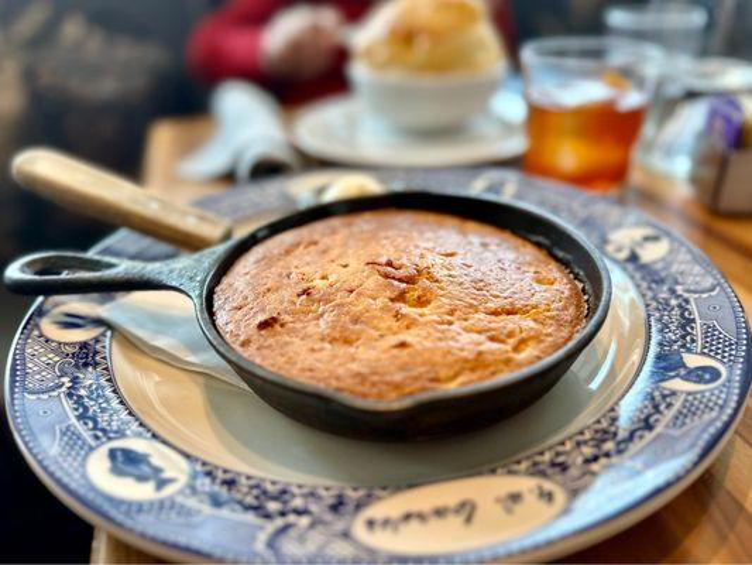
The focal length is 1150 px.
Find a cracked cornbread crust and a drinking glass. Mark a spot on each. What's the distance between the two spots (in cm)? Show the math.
Cracked cornbread crust: at (398, 302), depth ≈ 50.8 cm
Drinking glass: at (586, 106), depth ≈ 72.9 cm
Difference across the image ≈ 17.2 cm
Depth difference = 72.9 - 50.8 = 22.1 cm
Total distance = sqrt(difference across the image^2 + depth difference^2) = sqrt(17.2^2 + 22.1^2) = 28.0 cm
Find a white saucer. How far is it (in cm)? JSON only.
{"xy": [394, 146], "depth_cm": 80.4}
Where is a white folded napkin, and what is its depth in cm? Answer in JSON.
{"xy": [167, 332], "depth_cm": 55.4}
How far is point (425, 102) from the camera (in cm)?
79.4
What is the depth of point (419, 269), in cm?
52.8
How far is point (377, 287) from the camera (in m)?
0.513
